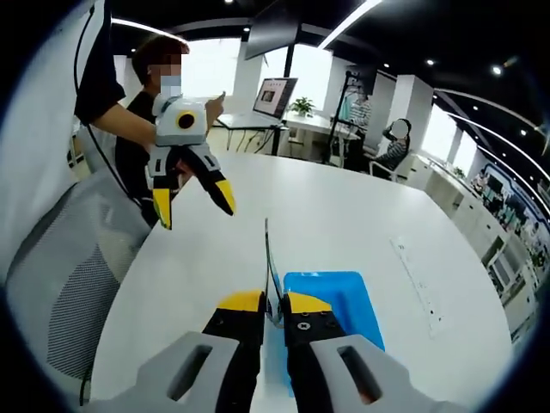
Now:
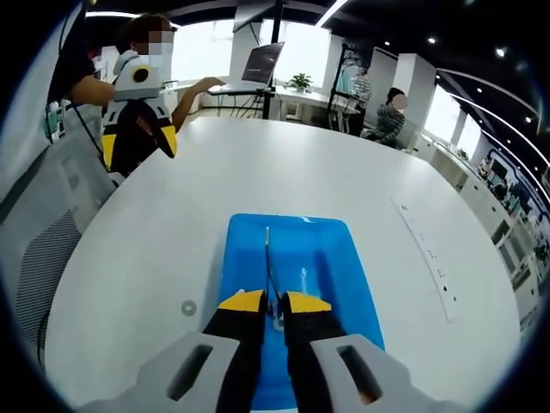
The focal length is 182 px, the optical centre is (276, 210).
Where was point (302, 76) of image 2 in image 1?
[304, 100]
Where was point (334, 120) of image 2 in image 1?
[335, 144]
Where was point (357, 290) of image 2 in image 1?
[367, 319]
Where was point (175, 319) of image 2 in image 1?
hidden
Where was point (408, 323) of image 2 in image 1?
[402, 339]
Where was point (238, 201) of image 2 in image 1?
[273, 251]
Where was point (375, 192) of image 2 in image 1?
[378, 235]
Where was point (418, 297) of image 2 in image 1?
[409, 320]
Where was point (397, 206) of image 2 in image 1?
[396, 246]
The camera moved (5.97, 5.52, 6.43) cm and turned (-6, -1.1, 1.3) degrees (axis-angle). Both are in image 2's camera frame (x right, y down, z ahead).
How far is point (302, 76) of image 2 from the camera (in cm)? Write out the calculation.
In image 1: (304, 100)
Lens distortion: too large to triangulate
Depth by eye ≈ 243.6 cm
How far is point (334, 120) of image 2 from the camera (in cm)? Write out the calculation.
In image 1: (335, 144)
Lens distortion: too large to triangulate
Depth by eye ≈ 205.3 cm
